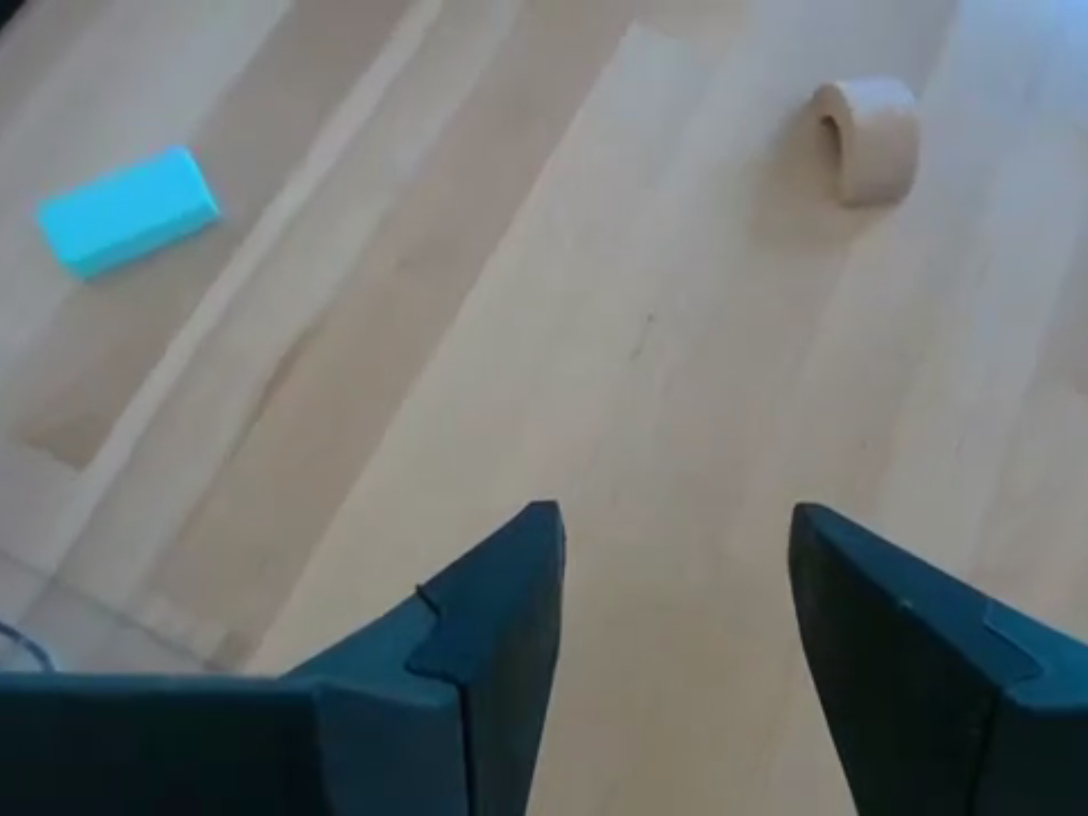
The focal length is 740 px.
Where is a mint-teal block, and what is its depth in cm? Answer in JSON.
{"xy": [143, 205], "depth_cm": 29.5}
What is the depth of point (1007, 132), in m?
0.358
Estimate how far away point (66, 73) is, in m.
0.321
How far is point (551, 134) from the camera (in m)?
0.335
